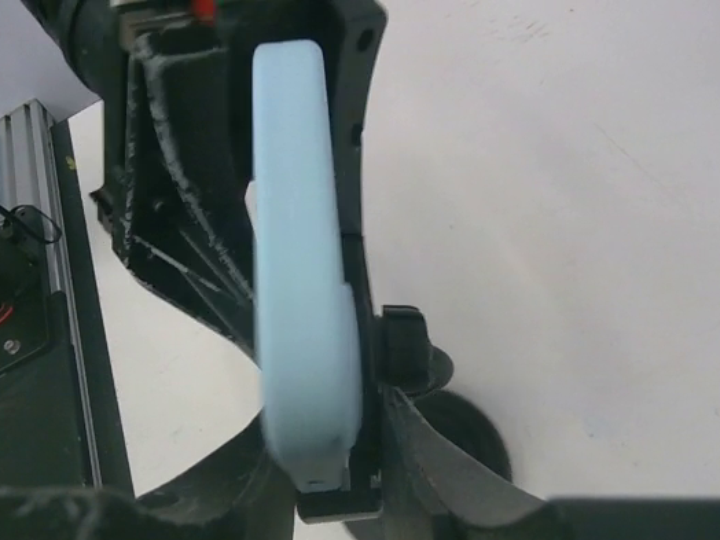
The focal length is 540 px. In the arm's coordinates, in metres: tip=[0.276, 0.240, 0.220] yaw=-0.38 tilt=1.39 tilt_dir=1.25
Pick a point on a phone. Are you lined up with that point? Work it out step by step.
Phone: at (305, 275)
Where the gripper would land if it went straight down: (441, 521)
Gap right in the image: about 0.012 m (measured in the arm's xy plane; from this camera angle, the point appears left of the landing spot)
Gap up in the image: about -0.001 m
Image right, in the arm's axes = (cos(yaw), sin(yaw)) = (cos(-0.38), sin(-0.38)) = (0.929, -0.371)
Image up, in the arm's axes = (-sin(yaw), cos(yaw)) = (0.371, 0.929)
Move = gap right * image right + gap up * image up = 0.012 * (0.929, -0.371) + (-0.001) * (0.371, 0.929) = (0.011, -0.005) m
Goal = tip + move = (0.276, 0.240) + (0.011, -0.005) = (0.287, 0.235) m
Distance to move = sqrt(0.011^2 + (-0.005)^2) = 0.012 m
Lined up (within 0.02 m)? 0.012 < 0.02, so yes
